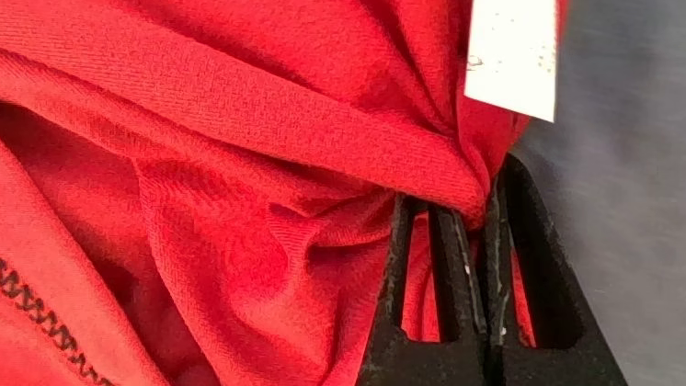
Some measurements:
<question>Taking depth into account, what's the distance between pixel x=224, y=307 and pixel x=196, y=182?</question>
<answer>0.031 m</answer>
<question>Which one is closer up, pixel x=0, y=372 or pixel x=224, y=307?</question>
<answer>Pixel x=224, y=307</answer>
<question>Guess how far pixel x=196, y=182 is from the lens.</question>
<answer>0.146 m</answer>
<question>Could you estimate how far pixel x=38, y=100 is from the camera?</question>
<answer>0.147 m</answer>
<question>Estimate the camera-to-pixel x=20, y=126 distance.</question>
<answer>0.160 m</answer>
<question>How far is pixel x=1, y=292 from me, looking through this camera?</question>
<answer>0.166 m</answer>
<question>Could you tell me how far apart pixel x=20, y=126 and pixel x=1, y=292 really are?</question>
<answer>0.044 m</answer>
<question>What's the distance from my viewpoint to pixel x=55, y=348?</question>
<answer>0.167 m</answer>
